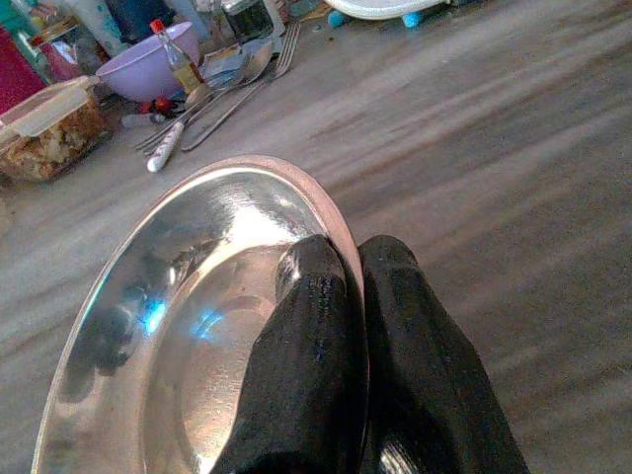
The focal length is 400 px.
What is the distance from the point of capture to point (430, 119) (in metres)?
0.219

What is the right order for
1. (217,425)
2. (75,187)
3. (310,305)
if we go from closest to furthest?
(310,305), (217,425), (75,187)

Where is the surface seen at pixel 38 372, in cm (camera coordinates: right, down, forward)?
(-13.8, 7.0, 19.7)

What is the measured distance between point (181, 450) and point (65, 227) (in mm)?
270

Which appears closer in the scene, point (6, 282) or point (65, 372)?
point (65, 372)

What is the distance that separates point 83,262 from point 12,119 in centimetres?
27.4

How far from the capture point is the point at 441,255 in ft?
0.480

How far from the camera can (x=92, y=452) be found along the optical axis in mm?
153

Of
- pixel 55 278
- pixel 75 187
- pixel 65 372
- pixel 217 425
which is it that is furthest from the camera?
pixel 75 187

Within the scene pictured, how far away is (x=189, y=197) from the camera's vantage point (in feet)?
0.540

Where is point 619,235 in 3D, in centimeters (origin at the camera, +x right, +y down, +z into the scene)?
(9.6, 0.1, 12.3)

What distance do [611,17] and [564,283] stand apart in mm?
190

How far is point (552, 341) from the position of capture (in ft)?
0.358

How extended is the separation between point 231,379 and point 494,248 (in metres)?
0.106

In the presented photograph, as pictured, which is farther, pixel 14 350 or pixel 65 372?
pixel 14 350

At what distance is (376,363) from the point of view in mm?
66

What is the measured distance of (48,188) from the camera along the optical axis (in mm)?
442

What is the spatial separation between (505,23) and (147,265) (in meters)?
0.277

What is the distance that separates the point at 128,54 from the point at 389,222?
0.531m

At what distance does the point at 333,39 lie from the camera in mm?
417

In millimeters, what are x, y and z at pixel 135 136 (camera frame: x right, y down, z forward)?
(-202, -109, 447)

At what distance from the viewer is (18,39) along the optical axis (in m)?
0.547

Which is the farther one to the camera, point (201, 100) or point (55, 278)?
point (201, 100)
